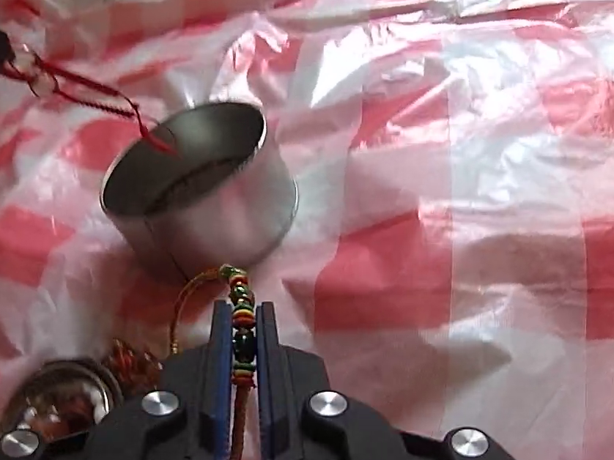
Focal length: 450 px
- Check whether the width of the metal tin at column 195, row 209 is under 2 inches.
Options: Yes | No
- No
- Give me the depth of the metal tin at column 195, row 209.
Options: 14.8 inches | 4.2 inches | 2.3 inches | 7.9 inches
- 7.9 inches
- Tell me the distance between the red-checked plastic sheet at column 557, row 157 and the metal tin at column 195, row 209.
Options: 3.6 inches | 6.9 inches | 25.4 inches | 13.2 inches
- 6.9 inches
